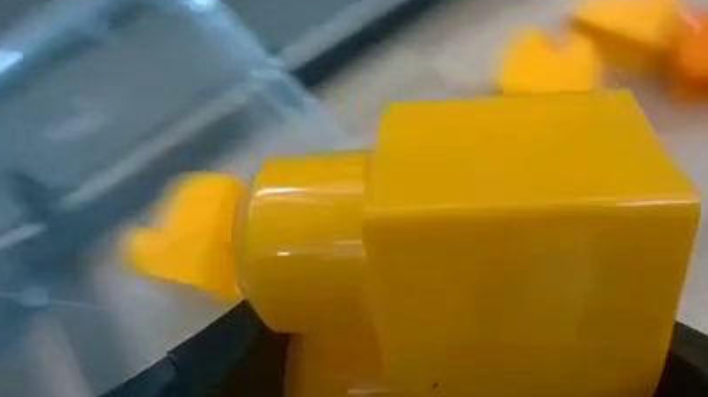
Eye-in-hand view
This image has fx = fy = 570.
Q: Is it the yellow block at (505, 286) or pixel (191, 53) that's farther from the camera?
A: Pixel (191, 53).
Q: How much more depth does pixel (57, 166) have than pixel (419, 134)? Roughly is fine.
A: 25 cm.
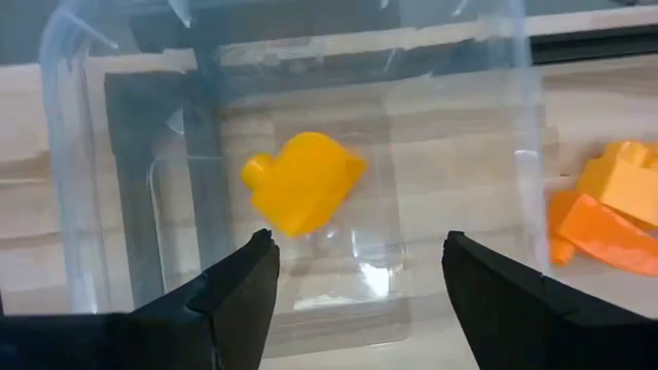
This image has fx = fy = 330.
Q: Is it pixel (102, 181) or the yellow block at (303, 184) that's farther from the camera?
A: Pixel (102, 181).
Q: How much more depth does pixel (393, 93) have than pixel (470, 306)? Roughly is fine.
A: 19 cm.
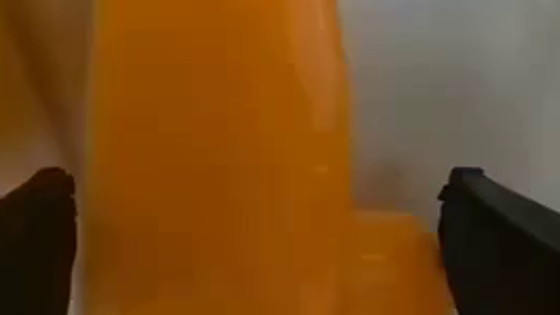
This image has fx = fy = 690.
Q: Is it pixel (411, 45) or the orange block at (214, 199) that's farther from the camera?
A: Pixel (411, 45).
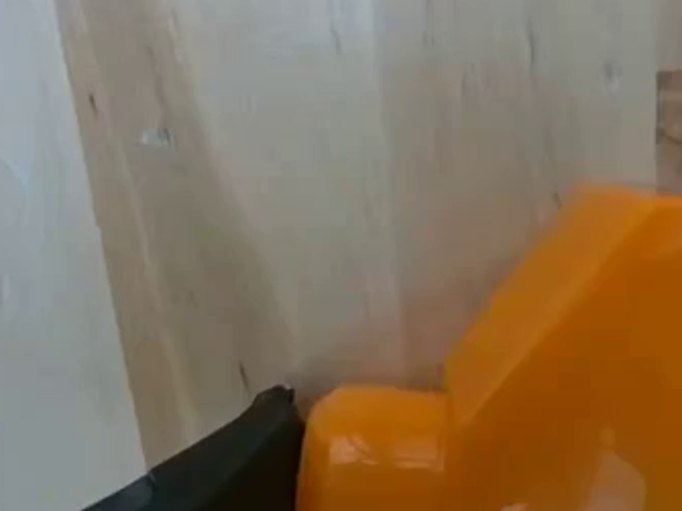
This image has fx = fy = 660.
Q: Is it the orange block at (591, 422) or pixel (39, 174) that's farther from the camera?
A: Pixel (39, 174).
